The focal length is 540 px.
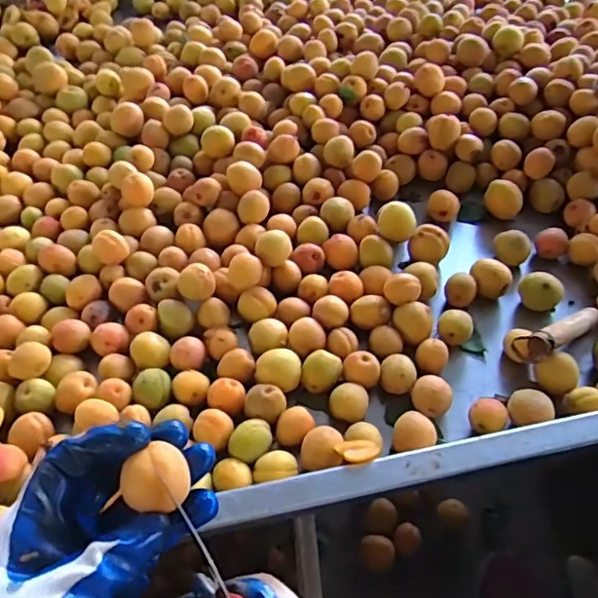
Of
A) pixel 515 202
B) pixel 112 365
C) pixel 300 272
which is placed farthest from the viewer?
pixel 515 202

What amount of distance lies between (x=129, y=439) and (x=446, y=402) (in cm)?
32.9

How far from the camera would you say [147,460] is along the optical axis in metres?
0.267

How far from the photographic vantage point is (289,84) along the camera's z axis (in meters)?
0.810

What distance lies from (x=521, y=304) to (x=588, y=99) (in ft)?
1.037

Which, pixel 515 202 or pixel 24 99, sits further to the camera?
pixel 24 99

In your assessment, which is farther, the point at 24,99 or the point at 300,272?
the point at 24,99

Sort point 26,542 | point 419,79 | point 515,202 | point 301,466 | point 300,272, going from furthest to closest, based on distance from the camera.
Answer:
point 419,79 > point 515,202 > point 300,272 > point 301,466 > point 26,542

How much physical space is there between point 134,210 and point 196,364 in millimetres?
225

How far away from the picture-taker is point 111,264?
0.607m

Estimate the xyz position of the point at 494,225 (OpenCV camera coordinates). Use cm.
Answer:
(25.8, -9.7, 71.7)

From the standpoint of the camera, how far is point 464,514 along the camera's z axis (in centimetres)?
82.4

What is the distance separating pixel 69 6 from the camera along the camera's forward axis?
0.978 meters

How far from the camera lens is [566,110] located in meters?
0.730

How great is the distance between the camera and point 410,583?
2.676ft

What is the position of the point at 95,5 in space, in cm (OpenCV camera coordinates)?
(-36.9, -53.4, 98.6)

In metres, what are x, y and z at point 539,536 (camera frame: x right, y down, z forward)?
(0.372, 0.367, 0.840)

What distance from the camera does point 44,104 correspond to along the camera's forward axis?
0.807 m

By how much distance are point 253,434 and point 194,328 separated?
0.482 ft

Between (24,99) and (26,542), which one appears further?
(24,99)

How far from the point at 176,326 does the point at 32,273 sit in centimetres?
18.1

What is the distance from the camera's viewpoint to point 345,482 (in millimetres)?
439

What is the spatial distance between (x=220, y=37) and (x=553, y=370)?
738mm
